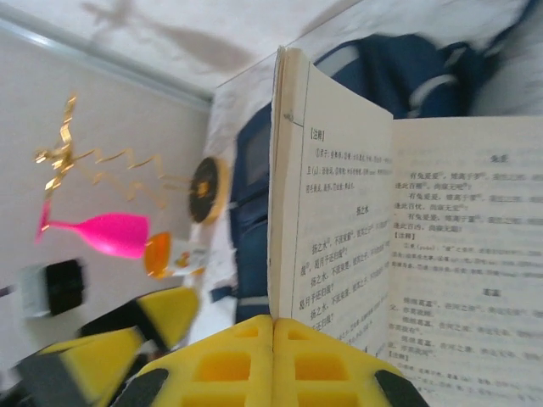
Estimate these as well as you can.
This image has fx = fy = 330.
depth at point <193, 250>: 69.6 centimeters
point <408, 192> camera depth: 19.0 centimeters
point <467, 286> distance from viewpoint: 18.1 centimeters
